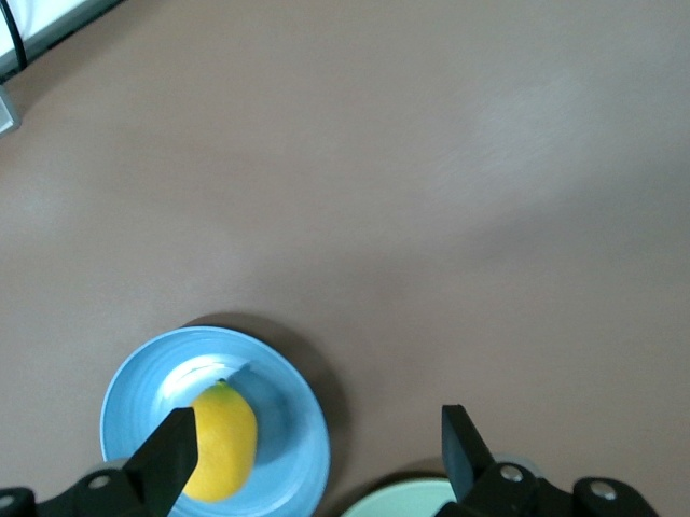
How far ahead of your fingertips is the mint-green plate near (415, 501), counting only the way the gripper faces (centimeters)?
15.7 cm
Along the approach axis only, how far from the fingertips to the lemon near (221, 441) (centimeters)?
12.3 cm
How far must the end effector move forward until its tips are level with the blue plate near (292, 430) (centimeters)?
17.0 cm
From the jaws, how far left or right is the lemon near (221, 441) (centimeters)?
7.8 cm left
How far is the blue plate near (292, 430) laterally from where the fingertips are (centimeters)?
3.3 cm left
